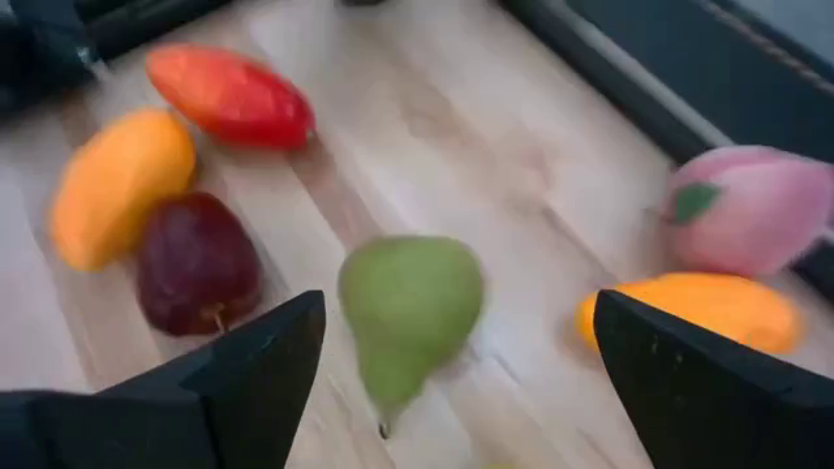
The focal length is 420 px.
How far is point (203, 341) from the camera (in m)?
0.265
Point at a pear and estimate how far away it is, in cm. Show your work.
Position in the image: (409, 275)
Edges: (358, 345), (480, 311)
Apparent size = √((480 − 358)² + (345 − 311)²) = 127 px
True size ≈ 6.5 cm
Depth = focal length × true size / apparent size = 420 × 6.5 / 127 = 21.5 cm
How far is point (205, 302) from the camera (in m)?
0.226
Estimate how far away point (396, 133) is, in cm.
32.1
